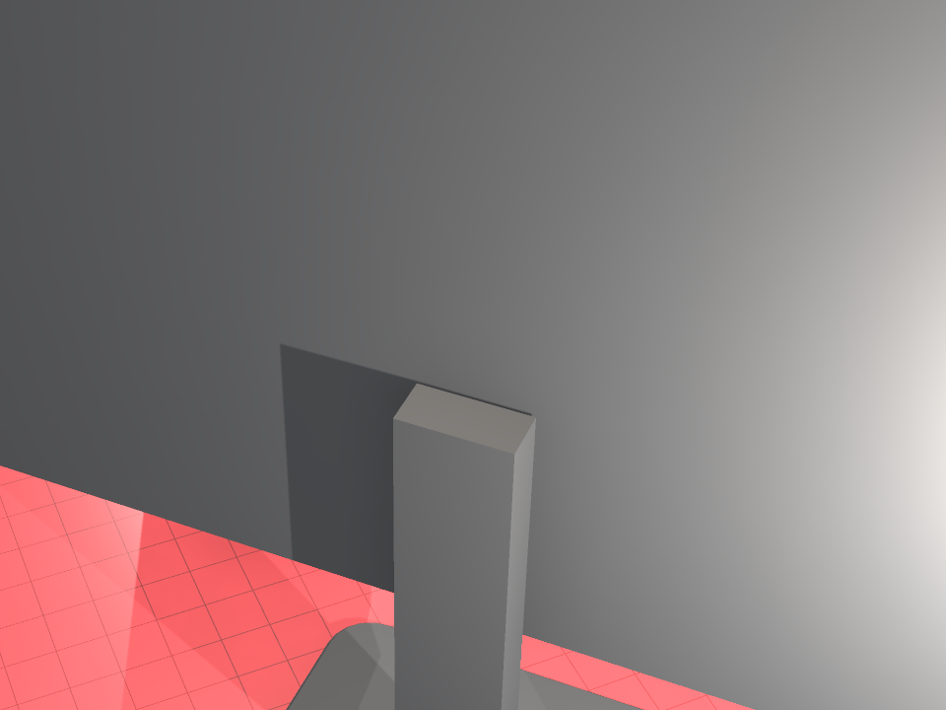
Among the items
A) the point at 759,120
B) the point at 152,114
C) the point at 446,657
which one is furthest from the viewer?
the point at 446,657

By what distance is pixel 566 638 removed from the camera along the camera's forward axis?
32.50 inches

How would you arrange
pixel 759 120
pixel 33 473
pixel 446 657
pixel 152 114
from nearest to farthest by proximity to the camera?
pixel 759 120, pixel 152 114, pixel 446 657, pixel 33 473

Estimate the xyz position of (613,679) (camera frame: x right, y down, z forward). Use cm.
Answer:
(7.9, 18.4, 99.9)

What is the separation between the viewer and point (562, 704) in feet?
3.19

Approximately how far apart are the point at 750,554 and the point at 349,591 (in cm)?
35.8

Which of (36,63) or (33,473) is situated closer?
(36,63)

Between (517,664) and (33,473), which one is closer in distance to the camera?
(517,664)

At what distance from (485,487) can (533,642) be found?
0.29 m

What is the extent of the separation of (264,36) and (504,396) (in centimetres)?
18.1

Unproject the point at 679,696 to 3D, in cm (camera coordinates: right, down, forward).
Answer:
(11.6, 19.1, 99.1)

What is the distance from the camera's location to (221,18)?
0.69 m

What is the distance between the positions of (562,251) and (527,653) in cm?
38.5

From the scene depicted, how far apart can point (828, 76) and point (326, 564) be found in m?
0.38

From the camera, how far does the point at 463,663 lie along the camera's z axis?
2.699ft

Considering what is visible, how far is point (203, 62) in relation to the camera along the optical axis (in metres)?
0.70

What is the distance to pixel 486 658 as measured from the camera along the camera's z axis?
2.671 feet

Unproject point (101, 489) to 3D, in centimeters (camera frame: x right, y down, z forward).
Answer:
(-18.8, 6.8, 89.5)

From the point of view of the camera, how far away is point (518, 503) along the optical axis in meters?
0.76

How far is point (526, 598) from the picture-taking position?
0.82m

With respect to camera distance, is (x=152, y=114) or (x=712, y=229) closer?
(x=712, y=229)

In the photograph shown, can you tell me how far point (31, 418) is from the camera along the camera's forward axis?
884 mm

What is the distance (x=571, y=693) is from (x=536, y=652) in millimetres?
43
